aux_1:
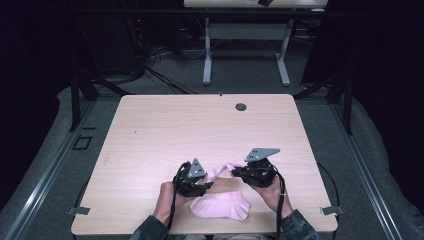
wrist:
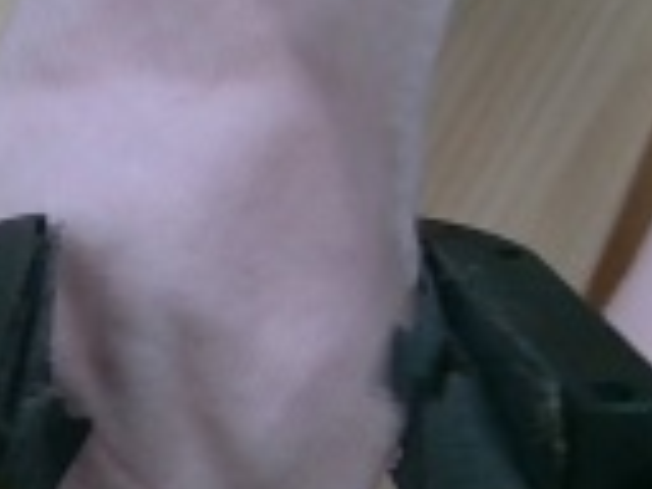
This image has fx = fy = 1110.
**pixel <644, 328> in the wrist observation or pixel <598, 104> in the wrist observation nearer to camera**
pixel <644, 328> in the wrist observation

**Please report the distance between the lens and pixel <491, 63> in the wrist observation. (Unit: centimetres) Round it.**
17 centimeters

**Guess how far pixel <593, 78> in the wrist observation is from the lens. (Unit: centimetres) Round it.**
17 centimeters

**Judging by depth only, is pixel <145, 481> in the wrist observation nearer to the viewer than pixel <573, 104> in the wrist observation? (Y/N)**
Y

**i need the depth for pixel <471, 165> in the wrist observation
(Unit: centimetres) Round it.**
16 centimeters

